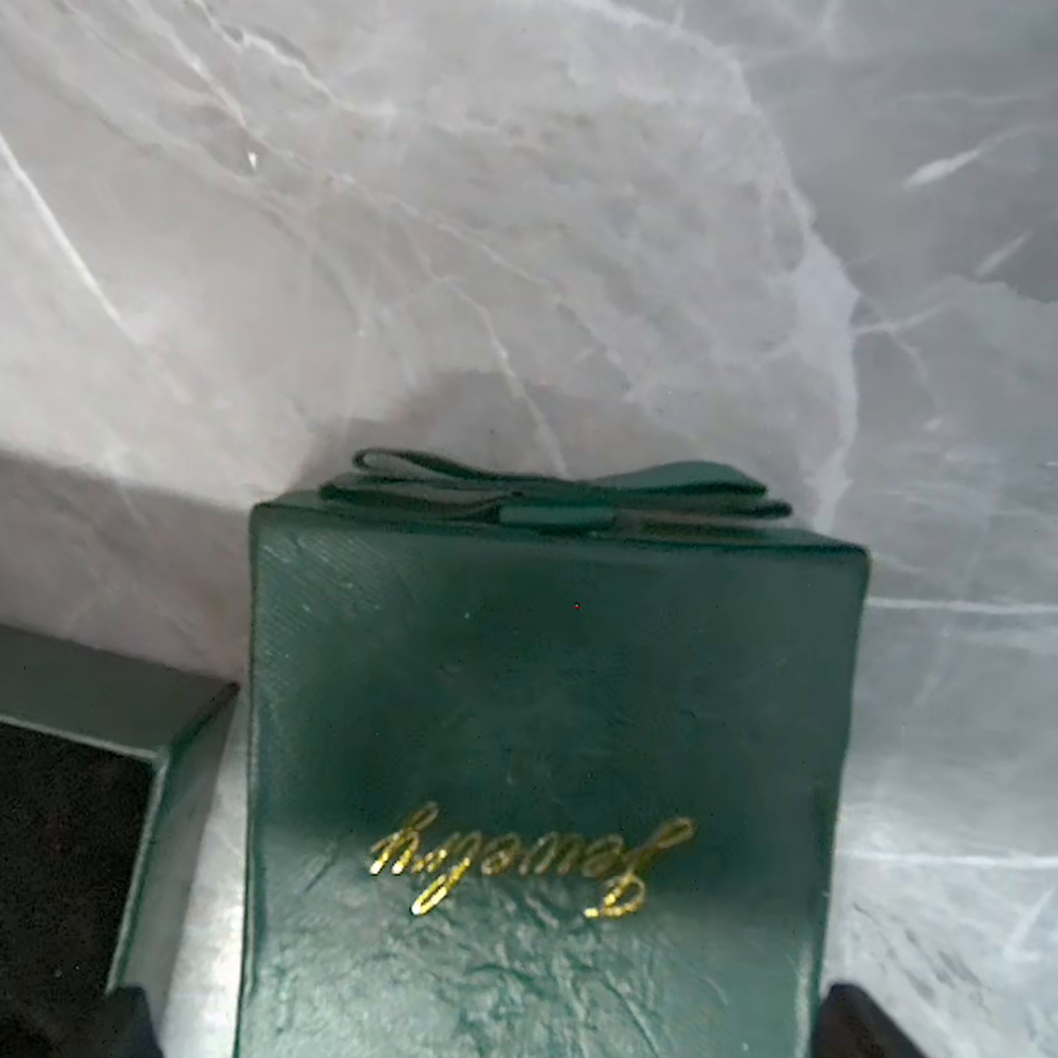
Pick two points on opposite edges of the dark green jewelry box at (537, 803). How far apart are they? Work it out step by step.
Physical size ≈ 8.1 cm
Endpoints: (250, 783), (832, 824)
Size in the image = √((832 − 250)² + (824 − 783)²) = 583 px
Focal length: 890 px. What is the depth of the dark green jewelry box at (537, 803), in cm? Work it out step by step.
Distance = focal length × physical size / size in the image = 890 × 8.1 / 583 = 12.4 cm
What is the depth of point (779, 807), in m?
0.123
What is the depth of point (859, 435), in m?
0.139
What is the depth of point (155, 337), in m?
0.139
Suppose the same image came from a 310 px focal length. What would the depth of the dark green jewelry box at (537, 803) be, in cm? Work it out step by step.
Distance = focal length × physical size / size in the image = 310 × 8.1 / 583 = 4.3 cm
